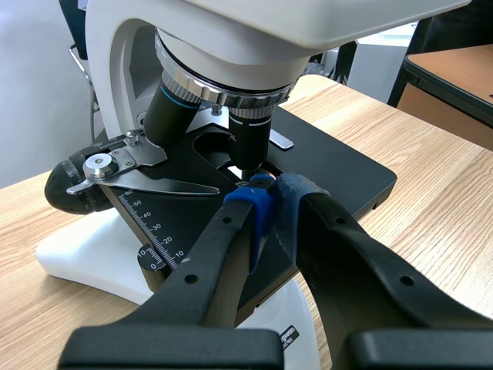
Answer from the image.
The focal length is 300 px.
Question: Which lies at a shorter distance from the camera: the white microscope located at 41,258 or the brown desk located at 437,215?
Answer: The white microscope

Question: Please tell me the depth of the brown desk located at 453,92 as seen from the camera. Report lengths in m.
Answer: Roughly 0.790 m

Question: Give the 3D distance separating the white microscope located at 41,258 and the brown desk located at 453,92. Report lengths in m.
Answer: Roughly 0.951 m

